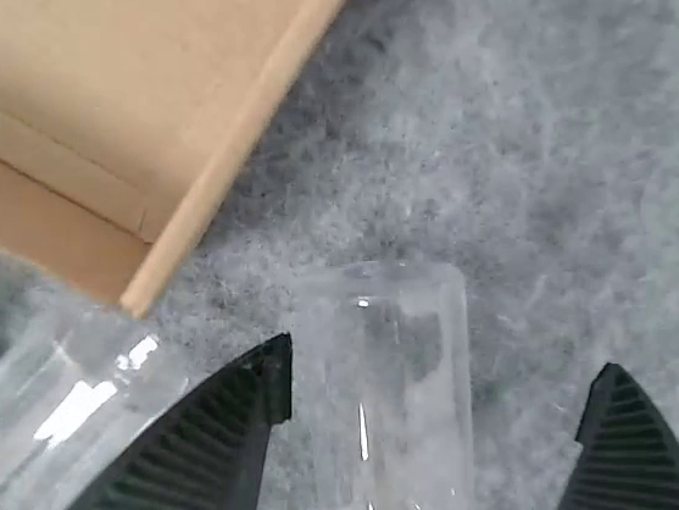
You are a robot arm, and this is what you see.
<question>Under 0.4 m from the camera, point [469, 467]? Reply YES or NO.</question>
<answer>YES</answer>
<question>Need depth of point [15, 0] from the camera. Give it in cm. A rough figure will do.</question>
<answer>14 cm</answer>
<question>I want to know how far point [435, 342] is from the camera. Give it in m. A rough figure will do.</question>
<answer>0.17 m</answer>
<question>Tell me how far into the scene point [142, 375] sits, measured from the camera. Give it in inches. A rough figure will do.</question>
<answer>6 in</answer>
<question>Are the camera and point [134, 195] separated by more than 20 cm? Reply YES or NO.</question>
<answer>NO</answer>
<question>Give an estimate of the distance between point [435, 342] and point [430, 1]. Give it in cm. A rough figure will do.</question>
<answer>10 cm</answer>
